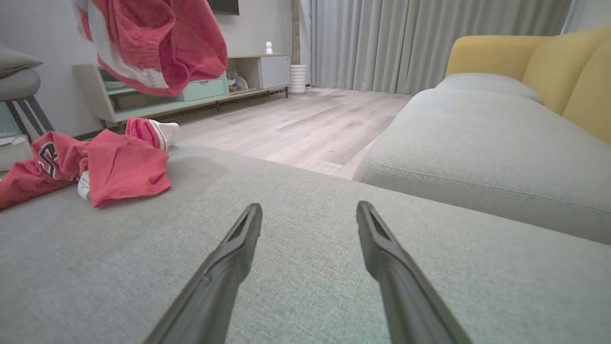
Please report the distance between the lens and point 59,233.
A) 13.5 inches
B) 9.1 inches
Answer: B
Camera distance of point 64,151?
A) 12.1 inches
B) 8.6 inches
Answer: A
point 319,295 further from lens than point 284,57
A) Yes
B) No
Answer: B
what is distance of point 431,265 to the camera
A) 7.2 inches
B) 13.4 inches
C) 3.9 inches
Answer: A
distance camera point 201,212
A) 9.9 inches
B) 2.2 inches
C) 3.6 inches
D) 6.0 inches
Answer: A
